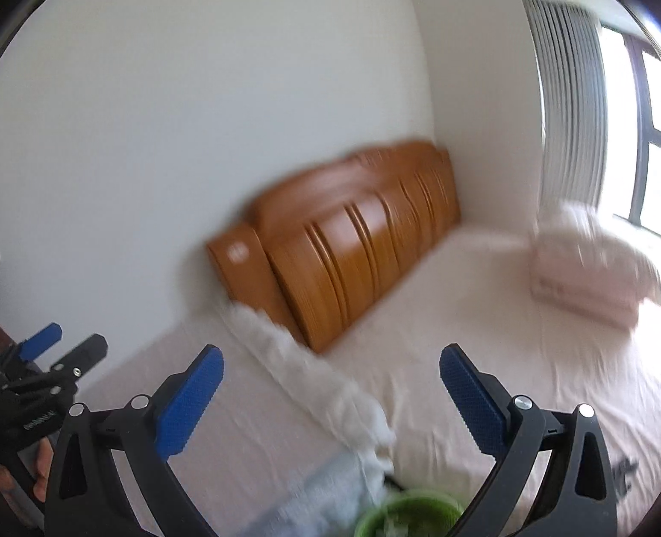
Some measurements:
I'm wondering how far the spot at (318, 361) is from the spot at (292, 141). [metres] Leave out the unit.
0.695
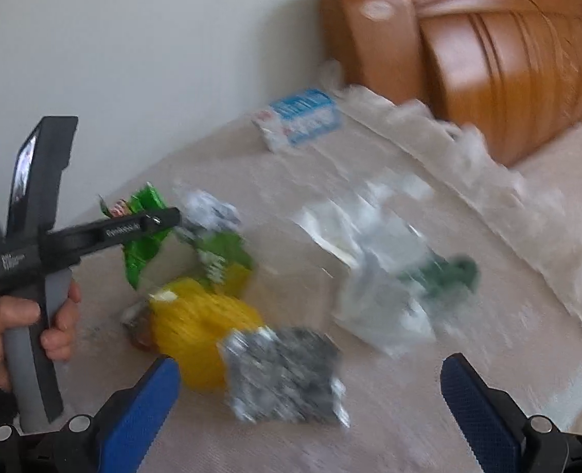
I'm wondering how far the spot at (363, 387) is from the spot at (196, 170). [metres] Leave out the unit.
0.375
